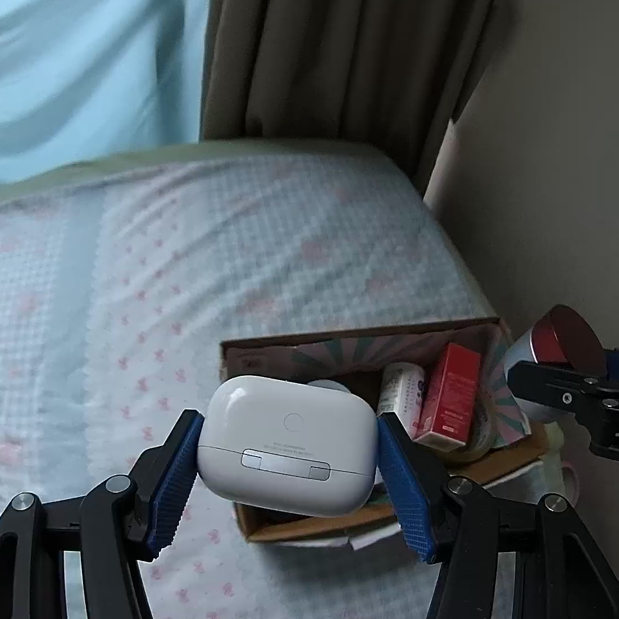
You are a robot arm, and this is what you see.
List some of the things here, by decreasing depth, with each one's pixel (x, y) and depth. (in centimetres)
- cardboard box: [356, 359]; 36.6 cm
- white bottle: [402, 390]; 35.2 cm
- red box: [445, 421]; 30.1 cm

